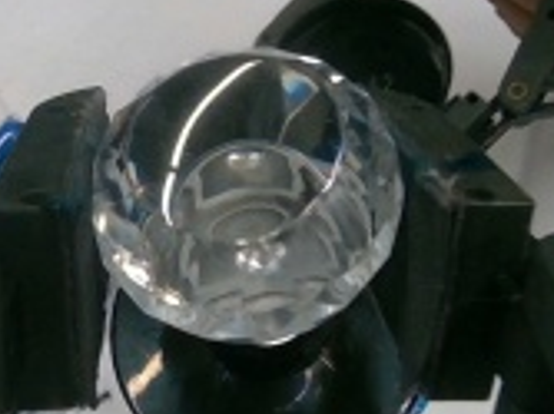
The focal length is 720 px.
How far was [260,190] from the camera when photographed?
0.092 meters

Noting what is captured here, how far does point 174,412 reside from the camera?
10.2cm

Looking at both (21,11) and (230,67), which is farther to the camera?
(21,11)

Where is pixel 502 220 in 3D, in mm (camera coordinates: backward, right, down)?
(-84, 25, 1)

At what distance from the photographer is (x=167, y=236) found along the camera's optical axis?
8.8 cm

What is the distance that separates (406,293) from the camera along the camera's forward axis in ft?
0.321

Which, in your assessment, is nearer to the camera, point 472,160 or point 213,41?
point 472,160

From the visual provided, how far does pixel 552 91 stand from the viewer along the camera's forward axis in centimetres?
21.3

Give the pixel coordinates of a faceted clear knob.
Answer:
(247, 197)

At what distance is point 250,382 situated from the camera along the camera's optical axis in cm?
10.2

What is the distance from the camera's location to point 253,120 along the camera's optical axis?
0.099m

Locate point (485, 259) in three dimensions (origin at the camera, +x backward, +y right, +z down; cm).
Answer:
(-8.6, 2.4, 0.6)

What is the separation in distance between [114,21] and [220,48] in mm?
64

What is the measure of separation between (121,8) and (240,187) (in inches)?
12.97

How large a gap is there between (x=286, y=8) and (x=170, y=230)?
0.155m

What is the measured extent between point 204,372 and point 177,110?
0.038m

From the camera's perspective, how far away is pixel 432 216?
8.9cm

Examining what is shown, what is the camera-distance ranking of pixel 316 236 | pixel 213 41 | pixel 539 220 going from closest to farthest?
pixel 316 236 → pixel 539 220 → pixel 213 41
